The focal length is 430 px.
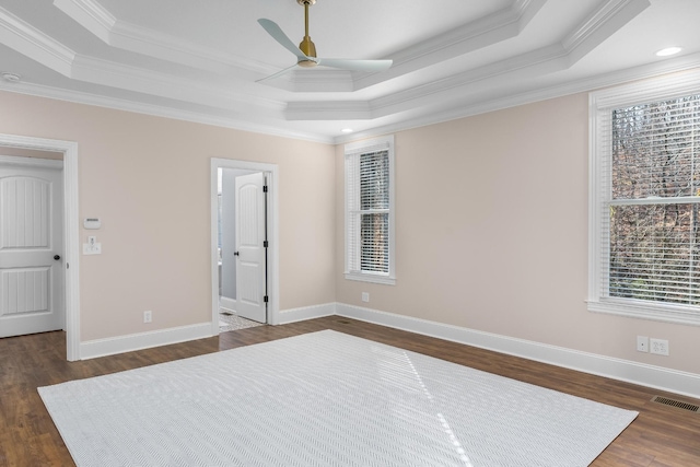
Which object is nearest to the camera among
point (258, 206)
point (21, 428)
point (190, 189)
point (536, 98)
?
point (21, 428)

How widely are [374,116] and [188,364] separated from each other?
335 cm

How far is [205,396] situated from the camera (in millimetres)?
3318

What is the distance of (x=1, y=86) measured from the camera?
378cm

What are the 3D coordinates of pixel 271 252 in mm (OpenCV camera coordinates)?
(-1035, 246, 5750)

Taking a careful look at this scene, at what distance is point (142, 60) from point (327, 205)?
3.13 meters

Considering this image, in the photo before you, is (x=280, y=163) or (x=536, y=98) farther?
(x=280, y=163)

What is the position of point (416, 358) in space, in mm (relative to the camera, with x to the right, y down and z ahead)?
(645, 1215, 4234)

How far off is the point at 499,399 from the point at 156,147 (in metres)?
4.13

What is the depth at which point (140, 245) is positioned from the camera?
181 inches

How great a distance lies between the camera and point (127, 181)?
4488mm

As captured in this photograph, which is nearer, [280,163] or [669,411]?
[669,411]

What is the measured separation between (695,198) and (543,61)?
158 centimetres

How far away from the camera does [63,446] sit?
257cm

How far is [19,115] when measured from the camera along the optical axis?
12.7 ft

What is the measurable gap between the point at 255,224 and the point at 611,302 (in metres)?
4.24

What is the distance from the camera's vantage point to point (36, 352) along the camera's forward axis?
449 cm

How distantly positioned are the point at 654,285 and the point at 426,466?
2503 mm

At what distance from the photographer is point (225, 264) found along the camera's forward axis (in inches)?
268

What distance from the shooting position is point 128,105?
445 cm

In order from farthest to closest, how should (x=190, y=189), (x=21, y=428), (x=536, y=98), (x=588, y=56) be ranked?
(x=190, y=189) > (x=536, y=98) > (x=588, y=56) > (x=21, y=428)

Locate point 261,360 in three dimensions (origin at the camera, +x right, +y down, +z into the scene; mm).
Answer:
(-852, 1228, 4207)
